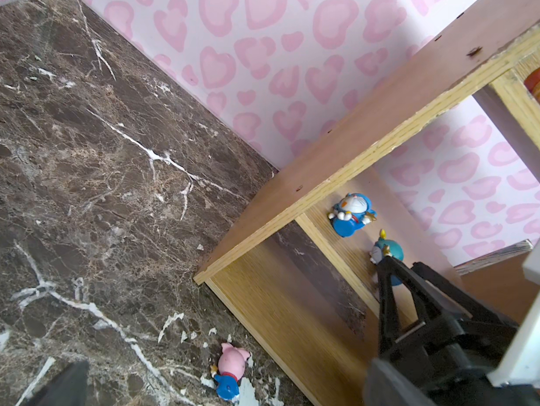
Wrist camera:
<question>Would the teal-headed blue toy seen at (385,247) have to move rightward in the picture to reach its centre?
A. yes
B. no</question>
<answer>B</answer>
<question>Suppose the image is cut in two down the middle and only the left piece is saved. Is the blue-white toy seen at (353,212) in the saved piece?
A. yes
B. no</question>
<answer>B</answer>
<question>Where, left or right, would the teal-headed blue toy seen at (385,247) be in a top-bottom flipped copy of the picture?
A. left
B. right</question>
<answer>B</answer>
